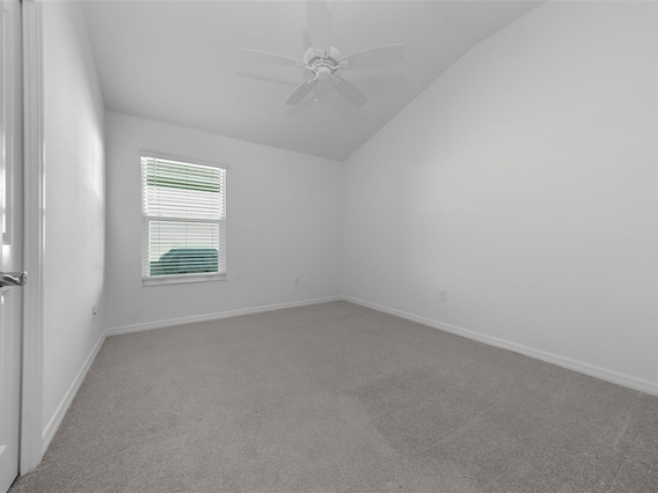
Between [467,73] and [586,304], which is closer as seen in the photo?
[586,304]

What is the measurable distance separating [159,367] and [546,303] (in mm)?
3351

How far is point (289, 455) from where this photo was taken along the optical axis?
1433 millimetres

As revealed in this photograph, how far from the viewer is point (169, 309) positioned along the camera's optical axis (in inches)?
139

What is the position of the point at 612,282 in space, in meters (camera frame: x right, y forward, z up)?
(2.17, 2.09, -0.28)

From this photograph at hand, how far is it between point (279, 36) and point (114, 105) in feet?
6.42

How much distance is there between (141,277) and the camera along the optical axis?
3.38 m

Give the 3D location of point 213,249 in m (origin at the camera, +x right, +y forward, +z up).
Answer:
(-1.52, 3.86, -0.04)

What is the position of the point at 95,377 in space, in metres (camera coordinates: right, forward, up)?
(-1.74, 2.22, -0.99)

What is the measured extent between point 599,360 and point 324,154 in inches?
162

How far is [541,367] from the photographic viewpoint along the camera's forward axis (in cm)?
231

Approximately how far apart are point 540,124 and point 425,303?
220 centimetres

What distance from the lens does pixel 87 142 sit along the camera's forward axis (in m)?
2.32

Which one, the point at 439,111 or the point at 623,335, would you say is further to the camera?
the point at 439,111

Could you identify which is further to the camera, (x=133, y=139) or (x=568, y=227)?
(x=133, y=139)

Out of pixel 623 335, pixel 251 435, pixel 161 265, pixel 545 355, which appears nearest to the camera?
pixel 251 435

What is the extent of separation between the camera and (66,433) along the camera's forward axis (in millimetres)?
1607

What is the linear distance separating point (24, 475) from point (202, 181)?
306cm

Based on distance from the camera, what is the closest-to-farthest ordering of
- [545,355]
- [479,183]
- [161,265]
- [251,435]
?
1. [251,435]
2. [545,355]
3. [479,183]
4. [161,265]

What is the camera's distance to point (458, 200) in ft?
10.3

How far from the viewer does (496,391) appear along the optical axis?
1.96m

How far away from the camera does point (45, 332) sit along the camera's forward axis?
1.48 meters

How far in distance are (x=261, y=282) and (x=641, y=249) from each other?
156 inches
